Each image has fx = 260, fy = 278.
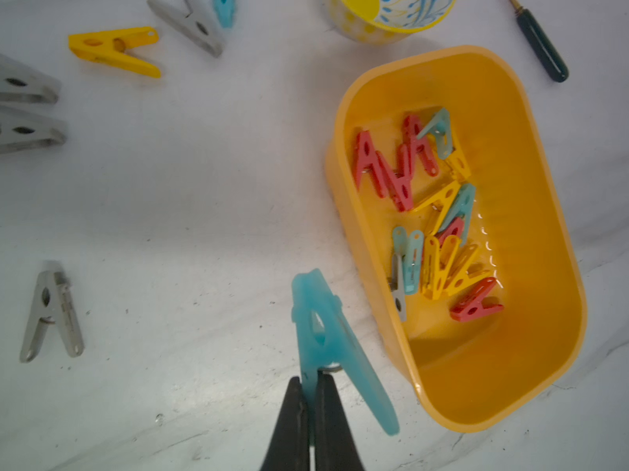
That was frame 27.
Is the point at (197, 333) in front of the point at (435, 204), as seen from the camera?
Yes.
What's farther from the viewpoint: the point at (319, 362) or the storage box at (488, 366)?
Given the point at (319, 362) and the storage box at (488, 366), the farther one from the lens is the storage box at (488, 366).
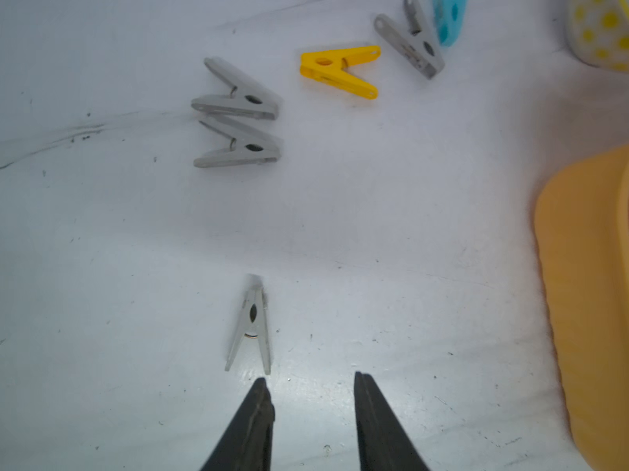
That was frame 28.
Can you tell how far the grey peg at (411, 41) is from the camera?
The camera's distance to the grey peg at (411, 41) comes out to 18.6 cm.
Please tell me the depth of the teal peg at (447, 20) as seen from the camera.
Looking through the camera, the teal peg at (447, 20) is about 18.8 cm away.
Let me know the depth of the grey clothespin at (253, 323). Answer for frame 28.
The grey clothespin at (253, 323) sits 18.2 cm from the camera.
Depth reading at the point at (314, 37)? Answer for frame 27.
From where the picture was taken, the point at (314, 37) is about 22.7 cm away.
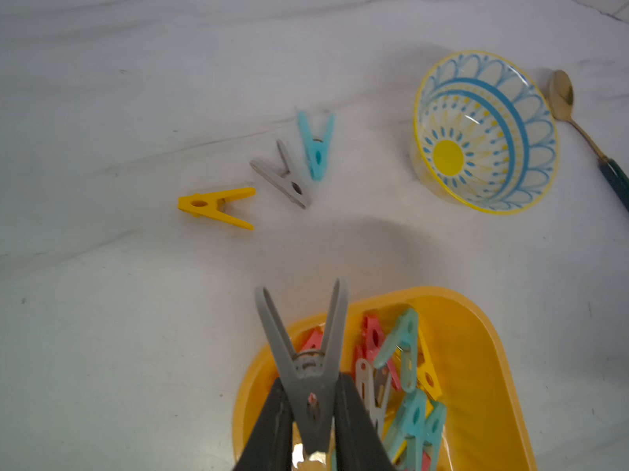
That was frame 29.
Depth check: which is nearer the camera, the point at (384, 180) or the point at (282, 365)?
Between the point at (384, 180) and the point at (282, 365), the one that comes first in depth is the point at (282, 365).
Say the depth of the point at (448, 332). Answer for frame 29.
The camera is separated from the point at (448, 332) by 19.6 cm.
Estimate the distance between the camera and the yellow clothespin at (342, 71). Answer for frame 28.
The z-distance from the camera to the yellow clothespin at (342, 71) is 17.8 cm.
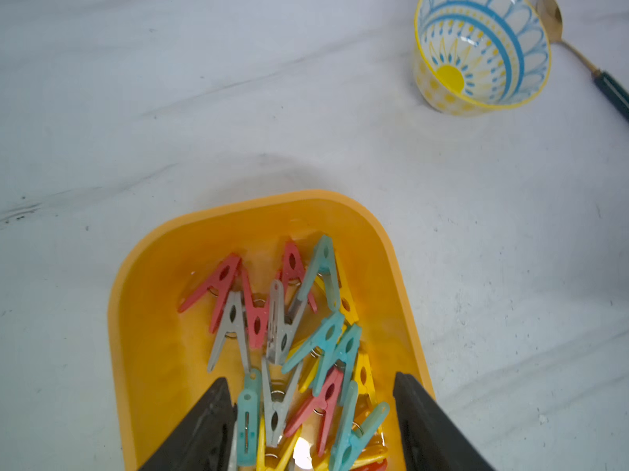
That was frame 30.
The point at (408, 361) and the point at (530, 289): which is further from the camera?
Between the point at (408, 361) and the point at (530, 289), the greater distance from the camera belongs to the point at (530, 289).
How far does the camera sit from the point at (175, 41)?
The estimated depth of the point at (175, 41) from the camera is 22.5 cm.
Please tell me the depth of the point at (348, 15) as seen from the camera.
The point at (348, 15) is at a depth of 25.9 cm.
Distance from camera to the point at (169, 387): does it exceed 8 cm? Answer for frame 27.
Yes.
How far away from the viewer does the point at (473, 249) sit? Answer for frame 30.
Along the camera's viewing axis, the point at (473, 249) is 24.4 cm out.
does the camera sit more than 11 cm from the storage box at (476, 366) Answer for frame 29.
Yes.
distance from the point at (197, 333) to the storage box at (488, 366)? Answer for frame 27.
Measured point to point, the point at (197, 333) and the storage box at (488, 366) are 24.4 cm apart.
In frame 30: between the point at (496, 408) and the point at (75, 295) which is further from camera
Depth comparison of the point at (496, 408) and the point at (75, 295): the farther is the point at (496, 408).
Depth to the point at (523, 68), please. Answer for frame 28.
Measured from the camera, the point at (523, 68) is 20.3 cm away.
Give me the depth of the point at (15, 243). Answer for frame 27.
Along the camera's viewing axis, the point at (15, 243) is 16.7 cm out.
